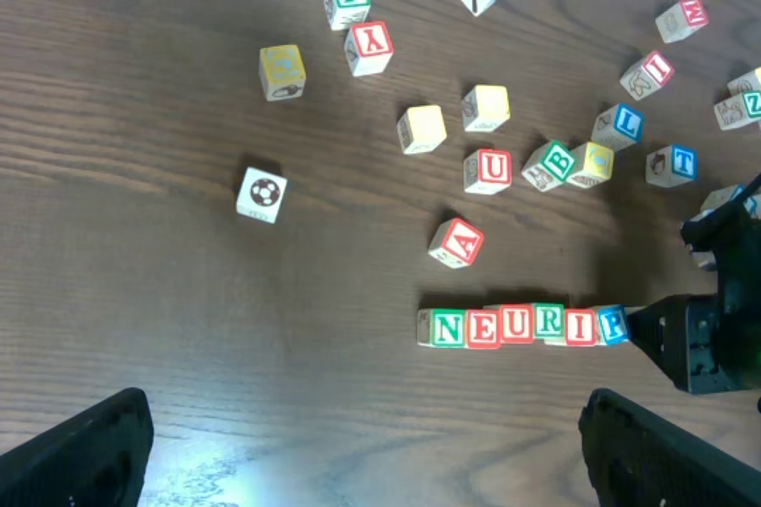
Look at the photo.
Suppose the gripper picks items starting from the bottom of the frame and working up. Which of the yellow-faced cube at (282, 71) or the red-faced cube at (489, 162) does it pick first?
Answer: the red-faced cube
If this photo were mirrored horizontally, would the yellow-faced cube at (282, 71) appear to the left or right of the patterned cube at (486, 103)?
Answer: right
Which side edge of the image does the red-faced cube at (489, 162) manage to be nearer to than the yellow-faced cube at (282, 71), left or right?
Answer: right
